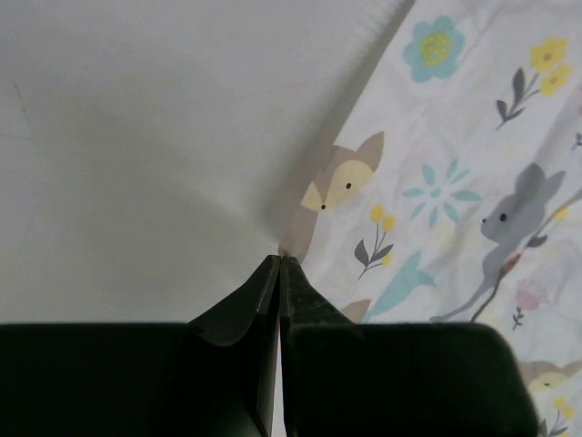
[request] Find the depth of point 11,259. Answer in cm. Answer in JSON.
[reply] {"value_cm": 18.9}
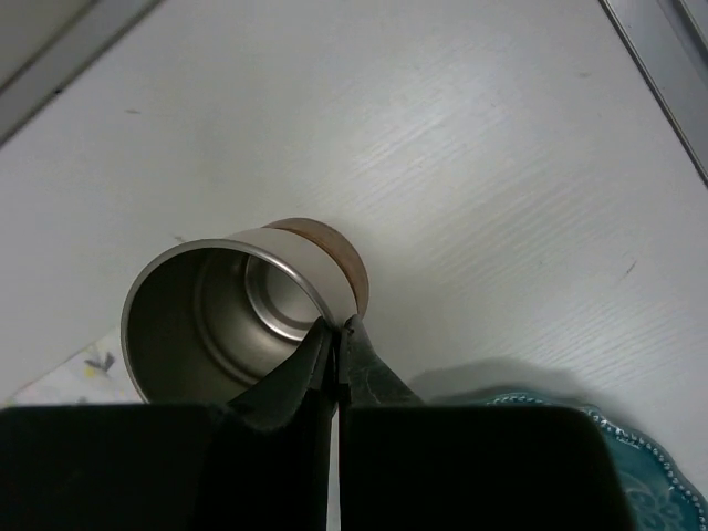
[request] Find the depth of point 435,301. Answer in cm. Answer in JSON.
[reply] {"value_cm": 25.6}
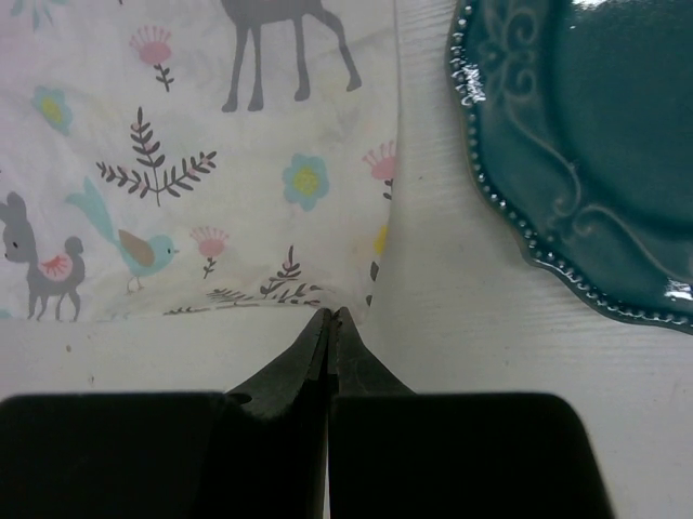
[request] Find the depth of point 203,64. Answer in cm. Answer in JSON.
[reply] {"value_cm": 20.1}
